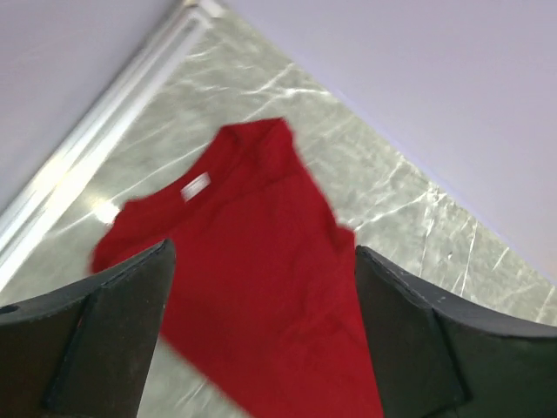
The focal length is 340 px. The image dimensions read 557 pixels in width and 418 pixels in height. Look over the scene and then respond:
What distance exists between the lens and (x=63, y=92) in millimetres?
317

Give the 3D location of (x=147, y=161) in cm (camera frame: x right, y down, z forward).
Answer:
(-15.0, -5.7, 39.3)

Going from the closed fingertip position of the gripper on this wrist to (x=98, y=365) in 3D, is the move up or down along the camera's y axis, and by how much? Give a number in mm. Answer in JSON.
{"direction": "down", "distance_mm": 22}

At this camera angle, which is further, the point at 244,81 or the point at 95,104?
the point at 244,81

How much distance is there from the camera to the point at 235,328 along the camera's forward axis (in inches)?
15.84

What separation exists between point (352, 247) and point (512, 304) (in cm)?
36.5

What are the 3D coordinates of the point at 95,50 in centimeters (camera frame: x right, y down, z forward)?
(-17.4, -15.4, 32.1)

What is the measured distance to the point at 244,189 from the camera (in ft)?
1.408

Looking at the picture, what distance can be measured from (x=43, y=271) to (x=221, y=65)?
1.036 ft

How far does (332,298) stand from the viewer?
0.456m

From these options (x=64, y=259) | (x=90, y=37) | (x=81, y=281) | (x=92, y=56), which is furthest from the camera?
(x=64, y=259)

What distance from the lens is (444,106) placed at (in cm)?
43.3

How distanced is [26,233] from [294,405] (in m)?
0.357

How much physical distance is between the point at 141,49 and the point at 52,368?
1.401ft

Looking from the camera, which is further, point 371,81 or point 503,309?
point 503,309

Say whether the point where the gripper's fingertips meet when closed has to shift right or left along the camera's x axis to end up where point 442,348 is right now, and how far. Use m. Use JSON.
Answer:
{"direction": "right", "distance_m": 0.040}

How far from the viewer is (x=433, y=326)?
0.073 metres

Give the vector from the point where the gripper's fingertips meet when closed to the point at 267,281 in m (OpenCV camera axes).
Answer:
(-0.006, 0.070, 0.275)

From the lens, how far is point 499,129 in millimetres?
421

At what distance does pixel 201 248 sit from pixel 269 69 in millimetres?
262

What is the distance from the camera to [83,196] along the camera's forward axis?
0.363 metres

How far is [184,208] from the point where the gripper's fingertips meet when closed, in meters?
0.270

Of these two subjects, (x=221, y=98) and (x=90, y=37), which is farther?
(x=221, y=98)

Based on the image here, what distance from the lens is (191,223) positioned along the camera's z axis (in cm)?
39.8

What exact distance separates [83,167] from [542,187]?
0.588m

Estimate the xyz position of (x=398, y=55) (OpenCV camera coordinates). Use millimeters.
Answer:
(144, -186, 403)

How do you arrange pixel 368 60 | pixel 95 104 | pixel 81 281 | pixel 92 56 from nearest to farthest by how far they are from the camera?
pixel 81 281 → pixel 92 56 → pixel 95 104 → pixel 368 60
